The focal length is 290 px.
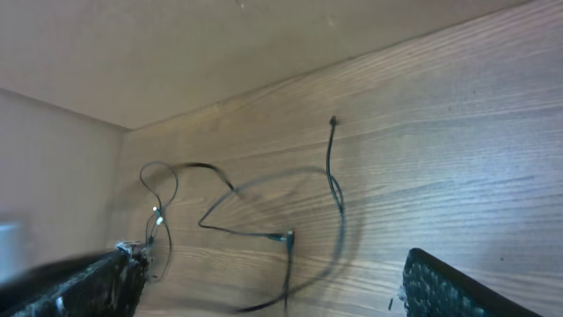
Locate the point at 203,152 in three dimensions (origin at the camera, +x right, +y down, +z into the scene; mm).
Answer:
(-201, -11, 762)

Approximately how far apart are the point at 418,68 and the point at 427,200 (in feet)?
0.73

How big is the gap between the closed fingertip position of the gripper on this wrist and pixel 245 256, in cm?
54.7

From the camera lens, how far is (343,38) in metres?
0.51

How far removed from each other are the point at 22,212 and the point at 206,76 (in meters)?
0.67

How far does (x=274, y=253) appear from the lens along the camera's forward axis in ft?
1.87

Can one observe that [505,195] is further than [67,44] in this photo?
No

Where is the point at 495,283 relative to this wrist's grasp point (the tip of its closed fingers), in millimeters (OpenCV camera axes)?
(281, 130, 272)

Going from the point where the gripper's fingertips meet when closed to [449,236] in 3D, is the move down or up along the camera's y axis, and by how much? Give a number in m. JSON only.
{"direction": "down", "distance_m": 0.079}

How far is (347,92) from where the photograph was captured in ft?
1.81

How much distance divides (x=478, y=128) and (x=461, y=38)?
15.4 centimetres

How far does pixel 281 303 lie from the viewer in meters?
0.54

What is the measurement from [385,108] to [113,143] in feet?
3.09

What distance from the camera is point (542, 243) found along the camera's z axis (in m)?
0.35

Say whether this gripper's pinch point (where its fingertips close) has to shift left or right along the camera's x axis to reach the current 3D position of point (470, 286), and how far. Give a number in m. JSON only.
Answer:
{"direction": "right", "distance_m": 0.046}

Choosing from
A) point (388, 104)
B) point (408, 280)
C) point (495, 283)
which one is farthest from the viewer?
point (388, 104)

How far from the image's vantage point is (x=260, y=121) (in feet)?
2.19

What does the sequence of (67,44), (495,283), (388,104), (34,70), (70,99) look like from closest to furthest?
(495,283)
(388,104)
(67,44)
(34,70)
(70,99)

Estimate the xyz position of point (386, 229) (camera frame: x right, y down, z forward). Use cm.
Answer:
(17.3, 11.6, 45.8)

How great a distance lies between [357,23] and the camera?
47.4cm

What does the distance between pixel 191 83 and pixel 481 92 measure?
0.58 m

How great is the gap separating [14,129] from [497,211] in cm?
113.4

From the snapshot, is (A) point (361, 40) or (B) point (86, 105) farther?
(B) point (86, 105)

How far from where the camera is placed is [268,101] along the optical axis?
667mm

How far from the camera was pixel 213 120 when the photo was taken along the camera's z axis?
76.9 centimetres

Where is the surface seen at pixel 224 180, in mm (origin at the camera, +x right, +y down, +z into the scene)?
(-132, 58, 694)

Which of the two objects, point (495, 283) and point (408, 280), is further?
point (495, 283)
